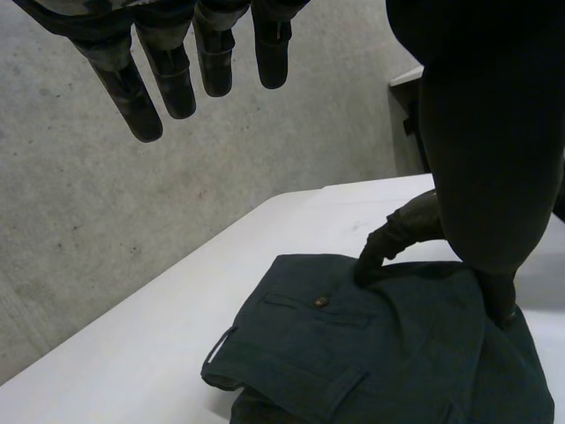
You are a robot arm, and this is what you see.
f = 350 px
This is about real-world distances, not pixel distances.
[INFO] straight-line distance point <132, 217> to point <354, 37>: 1.21 m
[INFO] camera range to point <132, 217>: 0.71 m
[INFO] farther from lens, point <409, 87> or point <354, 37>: point <409, 87>
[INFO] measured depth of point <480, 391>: 0.24 m
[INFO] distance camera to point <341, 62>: 1.35 m
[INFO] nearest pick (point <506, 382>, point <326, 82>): point <506, 382>
